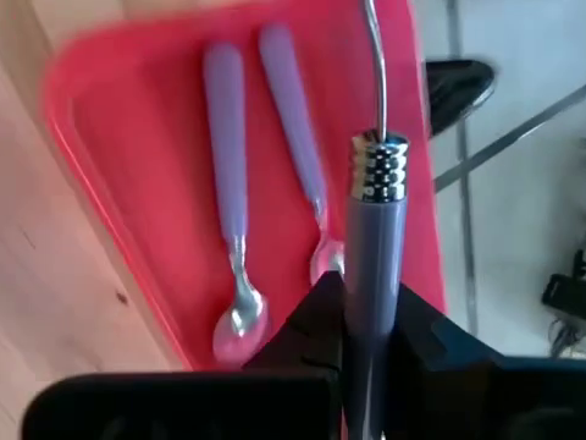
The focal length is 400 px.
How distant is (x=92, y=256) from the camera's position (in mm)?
166

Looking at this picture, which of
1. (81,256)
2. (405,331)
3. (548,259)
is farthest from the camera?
(548,259)

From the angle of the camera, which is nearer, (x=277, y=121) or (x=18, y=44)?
(x=18, y=44)

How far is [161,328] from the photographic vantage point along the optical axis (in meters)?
0.190

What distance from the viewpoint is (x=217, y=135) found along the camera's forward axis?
181mm

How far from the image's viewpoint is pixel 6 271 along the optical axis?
0.151 metres

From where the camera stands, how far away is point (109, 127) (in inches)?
6.26

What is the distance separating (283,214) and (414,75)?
95 millimetres

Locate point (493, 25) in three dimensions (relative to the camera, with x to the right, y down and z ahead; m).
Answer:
(0.931, -0.903, 1.776)

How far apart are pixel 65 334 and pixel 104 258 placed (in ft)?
0.113

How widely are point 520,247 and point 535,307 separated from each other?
667 mm

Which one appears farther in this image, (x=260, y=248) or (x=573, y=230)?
(x=573, y=230)

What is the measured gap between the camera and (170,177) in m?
0.177

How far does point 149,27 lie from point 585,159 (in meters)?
3.406

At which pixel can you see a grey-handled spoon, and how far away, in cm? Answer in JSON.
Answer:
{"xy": [372, 232], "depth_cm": 6.8}

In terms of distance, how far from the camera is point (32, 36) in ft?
0.457

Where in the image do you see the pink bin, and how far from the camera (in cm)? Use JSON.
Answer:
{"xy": [138, 159], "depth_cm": 16.8}

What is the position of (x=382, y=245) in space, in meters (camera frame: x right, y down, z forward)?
(0.016, 0.004, 0.068)

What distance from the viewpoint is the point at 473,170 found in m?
1.961
